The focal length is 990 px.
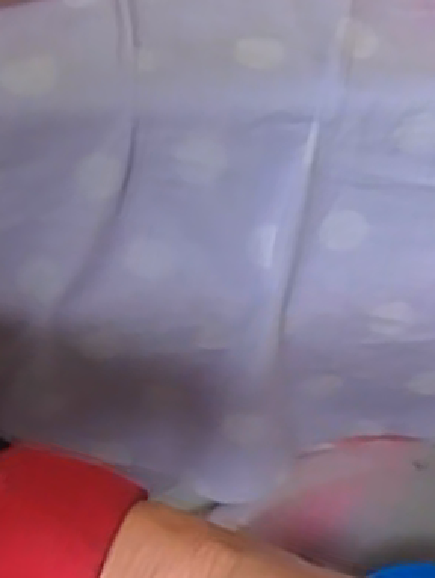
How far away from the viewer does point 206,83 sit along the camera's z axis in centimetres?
42.6

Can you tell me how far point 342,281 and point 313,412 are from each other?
0.293ft

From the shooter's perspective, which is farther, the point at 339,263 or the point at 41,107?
the point at 339,263

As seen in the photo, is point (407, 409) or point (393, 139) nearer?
point (393, 139)

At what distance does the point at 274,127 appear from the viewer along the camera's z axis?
42.9cm

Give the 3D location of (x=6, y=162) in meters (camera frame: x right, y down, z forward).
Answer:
(-0.089, -0.054, 0.421)

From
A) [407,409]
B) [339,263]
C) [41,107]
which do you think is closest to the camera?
[41,107]

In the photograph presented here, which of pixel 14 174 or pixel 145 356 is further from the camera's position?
pixel 145 356

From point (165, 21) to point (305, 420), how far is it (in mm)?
222

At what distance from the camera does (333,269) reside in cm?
47.6

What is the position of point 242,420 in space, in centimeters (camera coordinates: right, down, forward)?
(1.2, 6.4, 48.7)

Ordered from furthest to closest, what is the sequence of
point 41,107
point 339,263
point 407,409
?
point 407,409, point 339,263, point 41,107

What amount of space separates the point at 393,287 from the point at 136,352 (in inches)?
5.08

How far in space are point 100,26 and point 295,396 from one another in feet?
0.693

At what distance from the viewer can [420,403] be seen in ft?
1.800

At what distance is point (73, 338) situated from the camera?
47.9 cm

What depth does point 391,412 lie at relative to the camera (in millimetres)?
547

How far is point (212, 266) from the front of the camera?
46.1 centimetres

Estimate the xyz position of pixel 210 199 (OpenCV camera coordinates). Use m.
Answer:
(-0.003, -0.040, 0.444)

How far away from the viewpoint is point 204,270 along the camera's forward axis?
462 mm

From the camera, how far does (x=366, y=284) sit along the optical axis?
481 millimetres

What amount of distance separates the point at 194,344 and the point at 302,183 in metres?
0.099

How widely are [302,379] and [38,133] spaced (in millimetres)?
190
